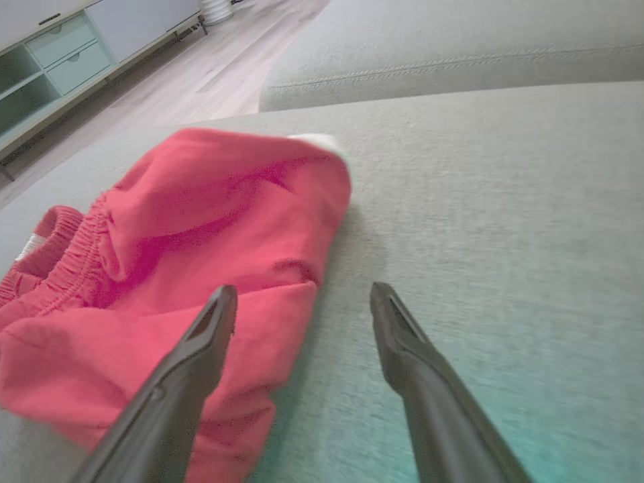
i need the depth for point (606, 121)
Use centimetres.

20.1 cm

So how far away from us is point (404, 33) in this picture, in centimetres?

46.5 cm

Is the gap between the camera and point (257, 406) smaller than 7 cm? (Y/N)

N

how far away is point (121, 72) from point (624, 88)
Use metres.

2.765 m

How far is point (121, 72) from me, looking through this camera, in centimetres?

224.0 cm

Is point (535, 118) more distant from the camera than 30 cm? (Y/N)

N

